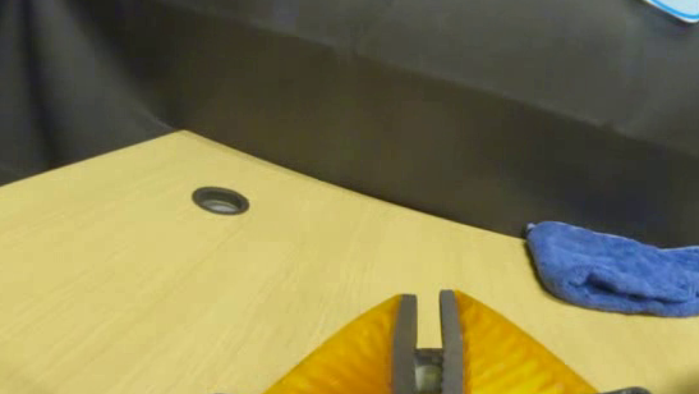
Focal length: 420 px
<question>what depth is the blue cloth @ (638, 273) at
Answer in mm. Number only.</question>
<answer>372</answer>
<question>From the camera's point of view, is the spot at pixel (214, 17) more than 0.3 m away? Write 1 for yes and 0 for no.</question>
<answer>1</answer>
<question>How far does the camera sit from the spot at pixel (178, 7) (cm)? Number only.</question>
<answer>45.5</answer>
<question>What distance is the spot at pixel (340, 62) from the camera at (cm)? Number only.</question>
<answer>45.2</answer>
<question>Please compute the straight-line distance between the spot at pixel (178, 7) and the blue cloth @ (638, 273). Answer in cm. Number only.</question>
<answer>68.1</answer>
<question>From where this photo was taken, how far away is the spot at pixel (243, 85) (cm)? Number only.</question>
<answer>49.3</answer>
